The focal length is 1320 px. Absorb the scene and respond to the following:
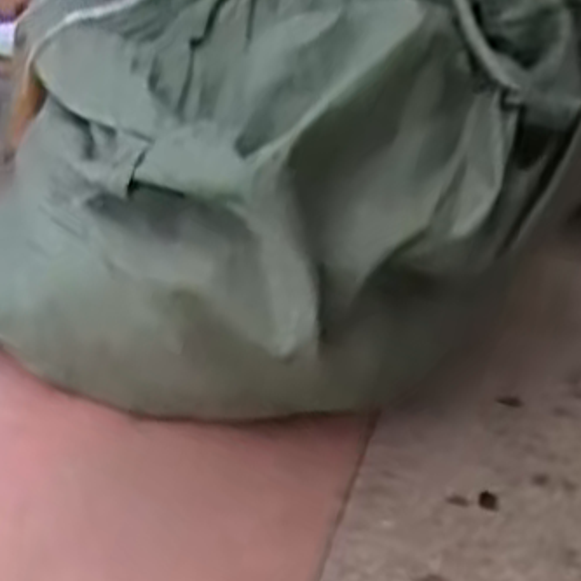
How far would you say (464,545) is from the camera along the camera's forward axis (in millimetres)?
1339

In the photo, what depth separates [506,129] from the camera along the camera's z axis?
122.4cm

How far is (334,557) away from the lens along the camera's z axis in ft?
4.193

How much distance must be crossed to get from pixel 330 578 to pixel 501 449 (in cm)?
30.2

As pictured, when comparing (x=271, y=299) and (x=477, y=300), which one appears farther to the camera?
(x=477, y=300)

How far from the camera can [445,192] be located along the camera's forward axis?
1211 millimetres

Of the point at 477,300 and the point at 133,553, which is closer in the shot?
the point at 133,553

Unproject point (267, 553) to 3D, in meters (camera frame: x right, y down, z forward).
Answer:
(-0.022, 0.252, 1.251)

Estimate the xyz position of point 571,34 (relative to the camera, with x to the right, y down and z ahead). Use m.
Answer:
(0.300, -0.273, 1.433)

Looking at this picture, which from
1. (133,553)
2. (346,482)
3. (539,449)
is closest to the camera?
(133,553)

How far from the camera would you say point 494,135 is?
3.948 ft

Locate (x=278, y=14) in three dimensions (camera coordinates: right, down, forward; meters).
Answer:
(-0.013, -0.275, 1.331)

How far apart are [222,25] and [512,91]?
0.296 m

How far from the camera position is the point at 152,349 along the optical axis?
1.311 m

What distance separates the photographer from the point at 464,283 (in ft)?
4.427

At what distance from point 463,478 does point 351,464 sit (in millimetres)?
152

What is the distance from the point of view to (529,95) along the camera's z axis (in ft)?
4.393

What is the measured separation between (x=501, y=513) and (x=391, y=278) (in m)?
0.305

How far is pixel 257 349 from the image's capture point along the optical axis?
4.063ft

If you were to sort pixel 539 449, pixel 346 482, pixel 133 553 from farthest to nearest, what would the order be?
pixel 539 449
pixel 346 482
pixel 133 553

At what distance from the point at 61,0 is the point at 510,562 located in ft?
2.446

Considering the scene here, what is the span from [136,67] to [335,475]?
461 millimetres
